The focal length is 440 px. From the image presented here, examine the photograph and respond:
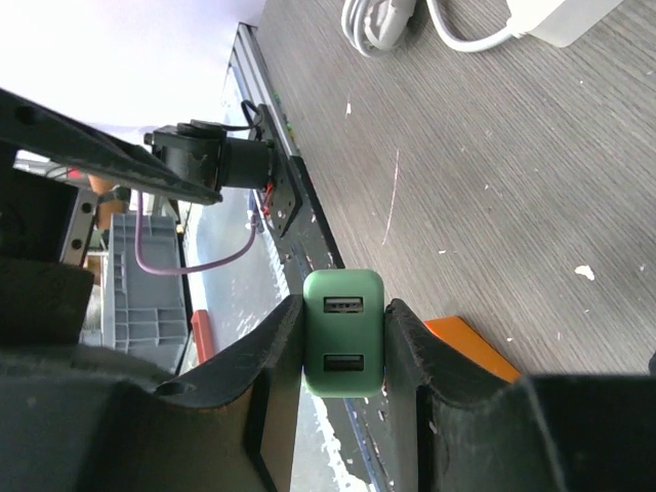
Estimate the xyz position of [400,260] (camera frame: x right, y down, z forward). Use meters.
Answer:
(0.058, 0.012, 0.351)

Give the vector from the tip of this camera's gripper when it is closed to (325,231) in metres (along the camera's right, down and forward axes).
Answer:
(-0.007, -0.036, 0.325)

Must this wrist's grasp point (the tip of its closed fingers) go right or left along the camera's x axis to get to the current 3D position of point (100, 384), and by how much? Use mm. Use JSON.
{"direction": "left", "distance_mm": 23}

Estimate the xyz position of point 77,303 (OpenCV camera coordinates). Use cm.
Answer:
(-12.7, 2.9, 23.1)

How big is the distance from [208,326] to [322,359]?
77.5cm

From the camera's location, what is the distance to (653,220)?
18.8cm

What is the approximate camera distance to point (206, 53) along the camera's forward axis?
2.522ft

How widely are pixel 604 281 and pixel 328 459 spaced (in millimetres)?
339

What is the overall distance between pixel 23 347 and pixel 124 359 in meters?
0.042

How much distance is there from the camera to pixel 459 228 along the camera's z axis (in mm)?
294

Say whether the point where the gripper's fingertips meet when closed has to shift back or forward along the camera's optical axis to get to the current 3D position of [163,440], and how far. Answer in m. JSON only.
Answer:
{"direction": "back", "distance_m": 0.103}

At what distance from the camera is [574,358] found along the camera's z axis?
21.9 cm

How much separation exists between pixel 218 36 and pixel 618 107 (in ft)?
2.284

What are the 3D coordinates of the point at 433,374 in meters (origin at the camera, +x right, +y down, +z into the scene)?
(0.019, 0.023, 0.079)

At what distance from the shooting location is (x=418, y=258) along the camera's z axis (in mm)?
332

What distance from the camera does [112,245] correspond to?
47.22 inches

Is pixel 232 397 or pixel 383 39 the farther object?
pixel 383 39

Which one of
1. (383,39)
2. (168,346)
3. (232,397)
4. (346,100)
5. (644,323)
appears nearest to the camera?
(232,397)

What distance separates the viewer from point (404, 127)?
0.350 metres

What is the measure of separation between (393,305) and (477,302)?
0.558 feet

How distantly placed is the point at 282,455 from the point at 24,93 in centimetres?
84.3

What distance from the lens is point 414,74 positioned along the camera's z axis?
339 millimetres

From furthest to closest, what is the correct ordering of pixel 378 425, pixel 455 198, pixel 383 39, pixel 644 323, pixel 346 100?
pixel 346 100, pixel 378 425, pixel 383 39, pixel 455 198, pixel 644 323

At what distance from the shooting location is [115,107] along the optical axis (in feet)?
2.605

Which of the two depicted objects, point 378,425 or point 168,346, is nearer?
point 378,425

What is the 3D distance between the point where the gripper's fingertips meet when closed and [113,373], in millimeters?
107

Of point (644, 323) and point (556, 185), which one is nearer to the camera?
point (644, 323)
